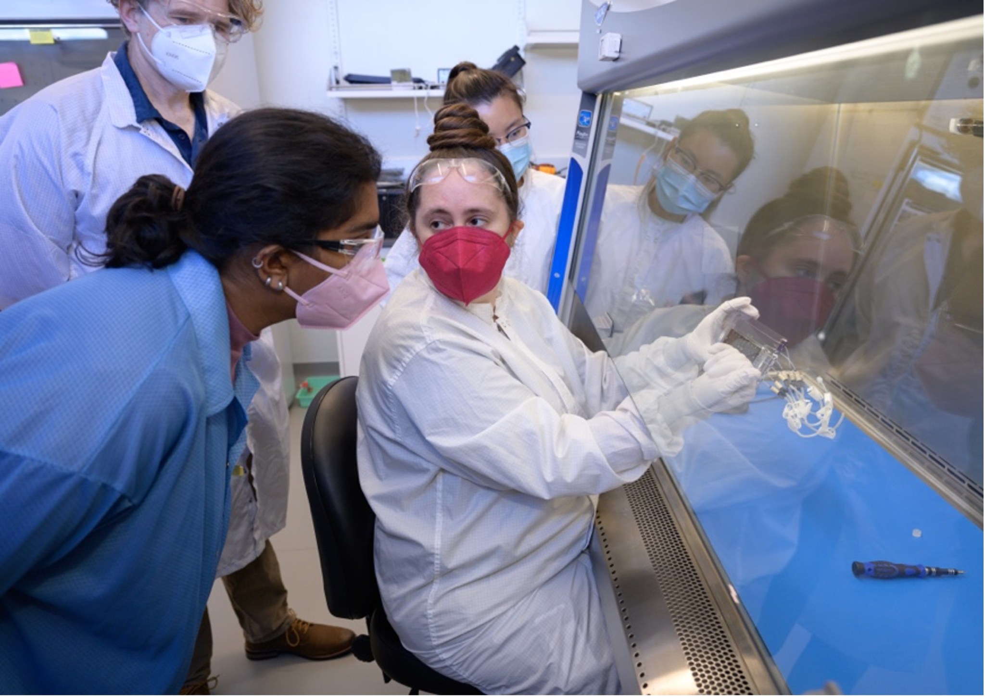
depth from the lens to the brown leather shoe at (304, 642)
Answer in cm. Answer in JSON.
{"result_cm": 207.0}
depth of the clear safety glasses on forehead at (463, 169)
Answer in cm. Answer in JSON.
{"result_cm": 138.9}
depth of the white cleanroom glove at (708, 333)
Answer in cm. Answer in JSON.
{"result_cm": 116.9}
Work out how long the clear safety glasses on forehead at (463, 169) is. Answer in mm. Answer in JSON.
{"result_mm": 172}
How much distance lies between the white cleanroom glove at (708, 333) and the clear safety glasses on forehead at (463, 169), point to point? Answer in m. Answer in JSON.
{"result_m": 0.532}
